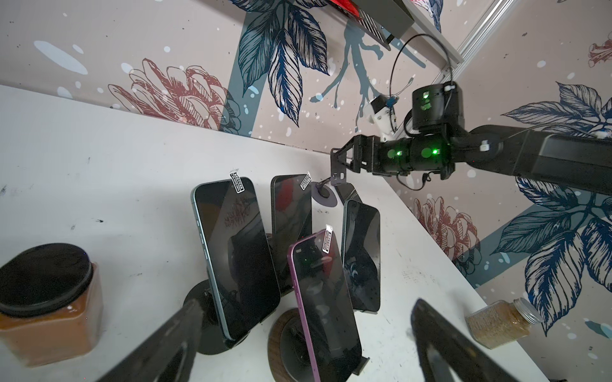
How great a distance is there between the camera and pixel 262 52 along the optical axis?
505 mm

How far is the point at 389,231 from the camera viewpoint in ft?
1.904

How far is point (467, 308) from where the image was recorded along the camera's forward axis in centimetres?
50.8

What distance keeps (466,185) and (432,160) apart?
1.486ft

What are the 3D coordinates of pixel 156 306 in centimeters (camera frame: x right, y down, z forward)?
(-16.6, 12.6, 24.1)

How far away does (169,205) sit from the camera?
1.092 feet

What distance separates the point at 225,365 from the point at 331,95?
629 mm

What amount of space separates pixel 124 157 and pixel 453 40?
89.9 cm

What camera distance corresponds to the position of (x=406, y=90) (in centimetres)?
74.0

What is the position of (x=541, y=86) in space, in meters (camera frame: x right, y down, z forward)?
(0.604, -0.239, 0.547)

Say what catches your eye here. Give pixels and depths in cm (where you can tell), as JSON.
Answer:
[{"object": "brown-filled jar", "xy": [49, 307], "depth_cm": 13.5}, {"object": "glass jar", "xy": [503, 324]}]

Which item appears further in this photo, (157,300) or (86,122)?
(86,122)

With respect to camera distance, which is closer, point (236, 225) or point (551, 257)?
point (236, 225)

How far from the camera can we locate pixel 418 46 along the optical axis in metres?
0.638

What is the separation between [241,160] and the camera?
49.4 centimetres

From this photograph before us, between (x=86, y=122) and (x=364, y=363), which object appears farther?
(x=86, y=122)

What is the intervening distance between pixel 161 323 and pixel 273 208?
0.167 meters

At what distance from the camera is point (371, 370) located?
304 millimetres
